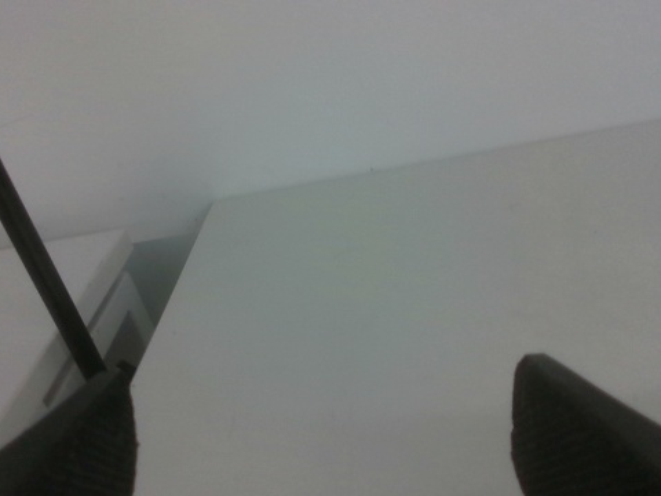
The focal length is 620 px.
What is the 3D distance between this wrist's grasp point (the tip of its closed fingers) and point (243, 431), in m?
0.266

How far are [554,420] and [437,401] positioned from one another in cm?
25.9

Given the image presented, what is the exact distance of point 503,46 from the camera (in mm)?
585

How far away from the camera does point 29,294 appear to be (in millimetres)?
584

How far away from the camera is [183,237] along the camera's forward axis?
2.344 ft

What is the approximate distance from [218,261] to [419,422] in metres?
0.278

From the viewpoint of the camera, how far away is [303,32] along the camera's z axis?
58.6 cm

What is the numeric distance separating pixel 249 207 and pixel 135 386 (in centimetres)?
26.3

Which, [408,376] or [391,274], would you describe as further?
[391,274]

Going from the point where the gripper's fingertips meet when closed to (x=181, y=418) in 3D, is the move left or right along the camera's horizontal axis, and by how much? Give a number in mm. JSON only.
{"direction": "left", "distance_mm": 95}

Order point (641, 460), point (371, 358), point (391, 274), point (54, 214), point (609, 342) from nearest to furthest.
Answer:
point (641, 460) → point (609, 342) → point (371, 358) → point (391, 274) → point (54, 214)

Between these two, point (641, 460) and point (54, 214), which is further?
point (54, 214)

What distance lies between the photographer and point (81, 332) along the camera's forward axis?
50.1 cm

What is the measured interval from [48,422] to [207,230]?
53.6cm

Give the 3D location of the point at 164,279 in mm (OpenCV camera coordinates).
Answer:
(-200, 37, 746)

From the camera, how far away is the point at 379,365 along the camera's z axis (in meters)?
0.390

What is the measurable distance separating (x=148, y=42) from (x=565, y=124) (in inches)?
16.28

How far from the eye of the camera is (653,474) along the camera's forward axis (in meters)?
0.077

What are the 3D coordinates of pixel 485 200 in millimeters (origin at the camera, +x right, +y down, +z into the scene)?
(134, -41, 544)

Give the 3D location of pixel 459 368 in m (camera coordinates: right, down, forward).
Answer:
(0.076, 0.072, 0.372)

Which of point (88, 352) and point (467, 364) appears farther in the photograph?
point (88, 352)

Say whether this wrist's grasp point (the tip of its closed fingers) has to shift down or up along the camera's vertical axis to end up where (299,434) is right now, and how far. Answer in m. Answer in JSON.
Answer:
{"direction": "down", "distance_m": 0.077}

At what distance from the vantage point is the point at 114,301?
24.83 inches

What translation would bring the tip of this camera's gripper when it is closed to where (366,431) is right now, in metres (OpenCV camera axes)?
(0.019, 0.072, 0.226)

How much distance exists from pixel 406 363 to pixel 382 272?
110 mm

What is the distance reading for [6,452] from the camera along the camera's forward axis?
8.5 cm

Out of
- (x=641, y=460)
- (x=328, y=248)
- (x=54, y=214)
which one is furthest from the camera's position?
(x=54, y=214)
